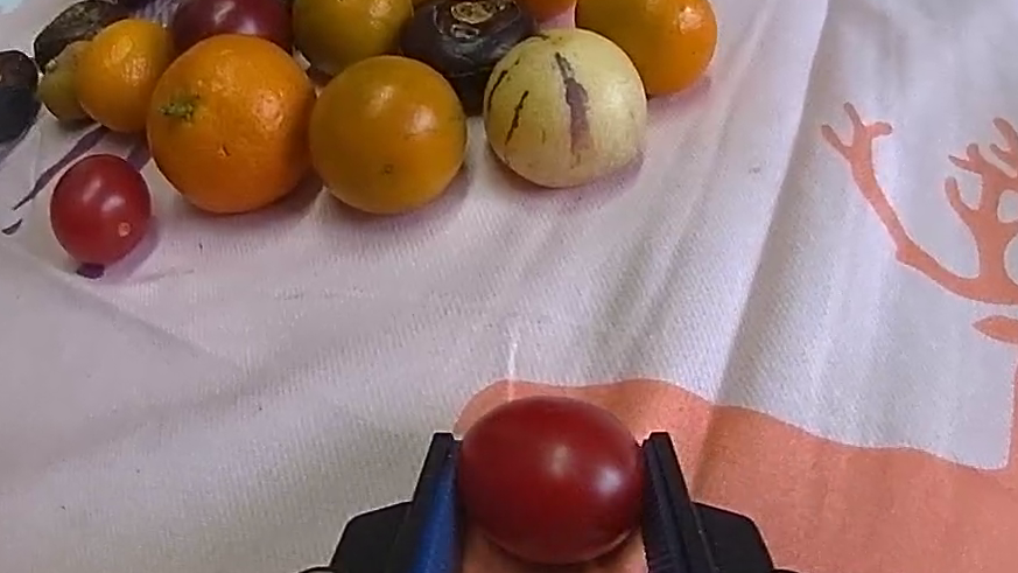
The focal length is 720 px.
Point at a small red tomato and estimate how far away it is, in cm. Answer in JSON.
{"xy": [552, 476], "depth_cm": 10.2}
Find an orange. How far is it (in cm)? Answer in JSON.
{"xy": [229, 118], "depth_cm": 15.2}
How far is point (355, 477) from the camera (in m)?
0.13
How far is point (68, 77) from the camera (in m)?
0.20
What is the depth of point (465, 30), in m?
0.19
